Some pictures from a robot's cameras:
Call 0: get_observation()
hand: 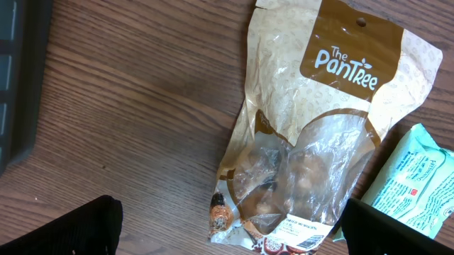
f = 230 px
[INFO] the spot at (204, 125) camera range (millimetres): 214
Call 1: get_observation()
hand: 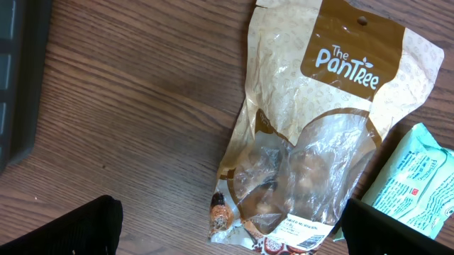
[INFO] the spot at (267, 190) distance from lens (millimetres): 187
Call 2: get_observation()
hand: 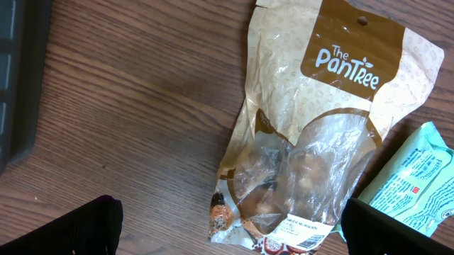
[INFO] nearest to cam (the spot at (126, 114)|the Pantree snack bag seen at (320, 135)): Pantree snack bag seen at (320, 135)
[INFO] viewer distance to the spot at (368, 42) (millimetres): 161
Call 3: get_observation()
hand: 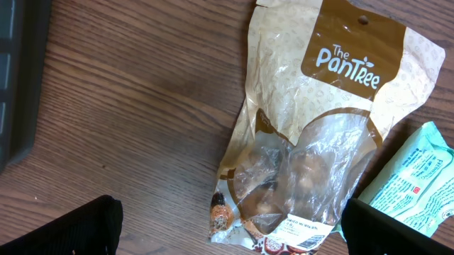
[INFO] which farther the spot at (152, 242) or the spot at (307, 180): spot at (152, 242)
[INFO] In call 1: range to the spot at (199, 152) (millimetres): 220
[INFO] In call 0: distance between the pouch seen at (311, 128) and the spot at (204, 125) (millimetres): 95
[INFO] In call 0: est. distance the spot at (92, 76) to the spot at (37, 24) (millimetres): 53
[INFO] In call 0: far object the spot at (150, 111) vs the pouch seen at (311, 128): spot at (150, 111)
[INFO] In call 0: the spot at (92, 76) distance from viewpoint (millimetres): 209
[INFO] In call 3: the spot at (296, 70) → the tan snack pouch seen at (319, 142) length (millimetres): 58
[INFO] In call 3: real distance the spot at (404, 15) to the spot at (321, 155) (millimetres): 130
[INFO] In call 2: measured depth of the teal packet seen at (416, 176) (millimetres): 184
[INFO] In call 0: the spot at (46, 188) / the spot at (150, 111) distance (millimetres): 145
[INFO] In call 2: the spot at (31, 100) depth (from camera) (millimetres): 201
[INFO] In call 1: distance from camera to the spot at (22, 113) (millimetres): 196
